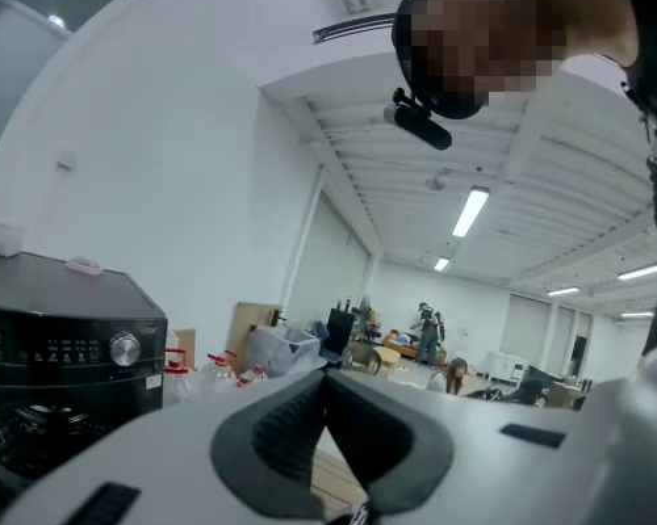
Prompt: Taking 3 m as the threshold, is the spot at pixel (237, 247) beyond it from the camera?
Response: No.

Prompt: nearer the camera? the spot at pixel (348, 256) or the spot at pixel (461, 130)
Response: The spot at pixel (461, 130).

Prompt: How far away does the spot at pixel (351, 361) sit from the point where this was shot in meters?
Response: Approx. 2.46 m.

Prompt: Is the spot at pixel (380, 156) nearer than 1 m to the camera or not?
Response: No.

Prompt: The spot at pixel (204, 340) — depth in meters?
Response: Approx. 1.21 m.

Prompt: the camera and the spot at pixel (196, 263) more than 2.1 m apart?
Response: No.

